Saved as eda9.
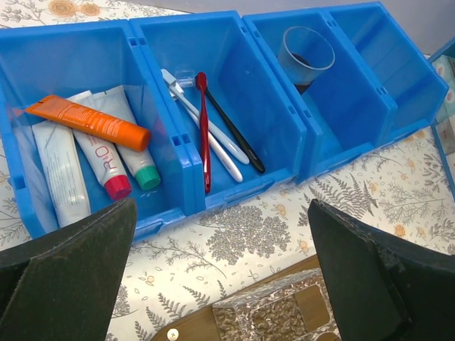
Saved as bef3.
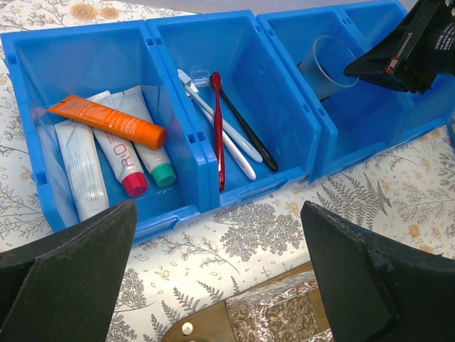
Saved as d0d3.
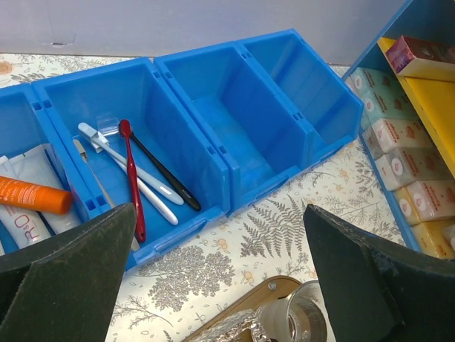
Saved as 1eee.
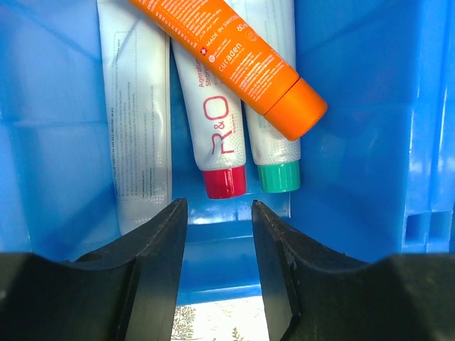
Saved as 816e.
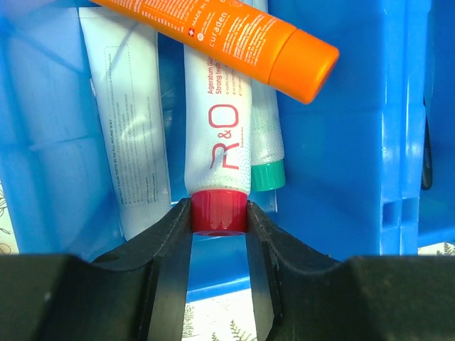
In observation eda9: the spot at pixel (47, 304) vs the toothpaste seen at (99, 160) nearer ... the spot at pixel (47, 304)
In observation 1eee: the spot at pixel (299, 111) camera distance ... 141 millimeters
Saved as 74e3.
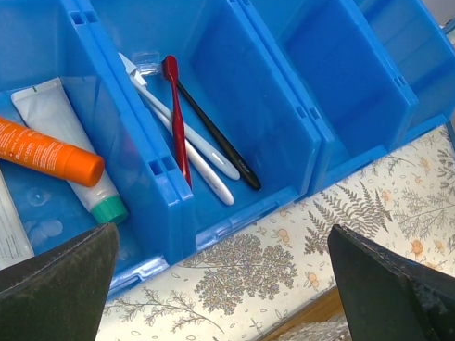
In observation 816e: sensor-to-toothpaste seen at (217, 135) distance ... 135 millimeters
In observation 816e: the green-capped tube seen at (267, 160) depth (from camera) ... 190 millimeters
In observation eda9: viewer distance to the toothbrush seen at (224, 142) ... 433 millimeters
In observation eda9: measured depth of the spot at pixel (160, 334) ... 301 millimeters
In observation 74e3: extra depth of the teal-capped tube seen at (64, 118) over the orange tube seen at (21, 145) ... 48 millimeters
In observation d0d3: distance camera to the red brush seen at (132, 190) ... 400 millimeters
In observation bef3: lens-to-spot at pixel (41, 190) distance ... 237 millimeters
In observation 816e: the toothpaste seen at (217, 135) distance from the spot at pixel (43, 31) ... 85 millimeters
